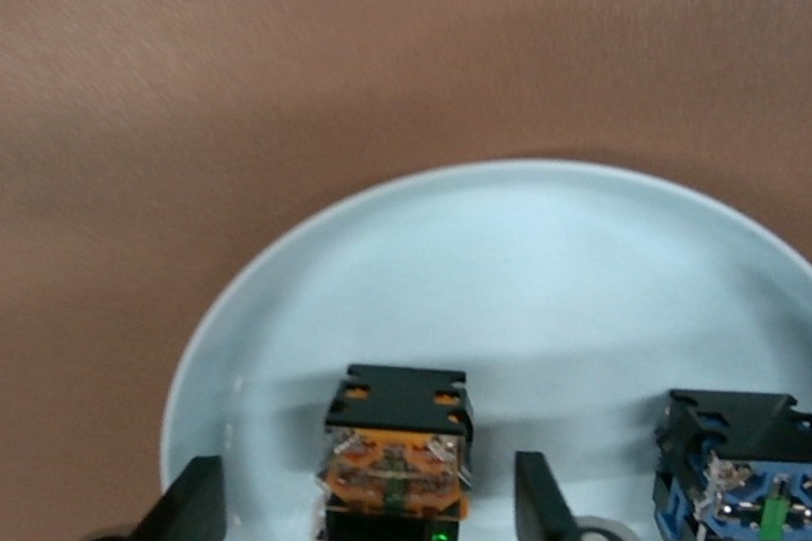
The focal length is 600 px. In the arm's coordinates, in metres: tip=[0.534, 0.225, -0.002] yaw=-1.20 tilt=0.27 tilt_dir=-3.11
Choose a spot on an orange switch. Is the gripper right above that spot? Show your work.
Orange switch: at (395, 467)
Spot straight below the gripper: (372, 476)
Gap right in the picture ≈ 0.009 m
Gap up in the picture ≈ 0.021 m
Picture right, in the arm's axes = (cos(yaw), sin(yaw)) = (cos(-1.20), sin(-1.20)) = (0.362, -0.932)
Picture up, in the arm's axes = (-sin(yaw), cos(yaw)) = (0.932, 0.362)
Move = gap right × picture right + gap up × picture up = 0.009 × (0.362, -0.932) + 0.021 × (0.932, 0.362) = (0.023, -0.001) m
Goal = tip + move = (0.534, 0.225) + (0.023, -0.001) = (0.557, 0.224) m
Length of the move = √(0.023² + (-0.001)²) = 0.023 m
Lined up (within 0.02 m)? 0.023 ≥ 0.02, so no
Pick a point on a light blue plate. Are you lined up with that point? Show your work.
Light blue plate: at (529, 275)
Spot straight below the gripper: (372, 476)
Gap right in the picture ≈ 0.040 m
Gap up in the picture ≈ 0.059 m
Picture right, in the arm's axes = (cos(yaw), sin(yaw)) = (cos(-1.20), sin(-1.20)) = (0.362, -0.932)
Picture up, in the arm's axes = (-sin(yaw), cos(yaw)) = (0.932, 0.362)
Move = gap right × picture right + gap up × picture up = 0.040 × (0.362, -0.932) + 0.059 × (0.932, 0.362) = (0.069, -0.016) m
Goal = tip + move = (0.534, 0.225) + (0.069, -0.016) = (0.603, 0.209) m
Length of the move = √(0.069² + (-0.016)²) = 0.071 m
Lined up (within 0.02 m)? 0.071 ≥ 0.02, so no
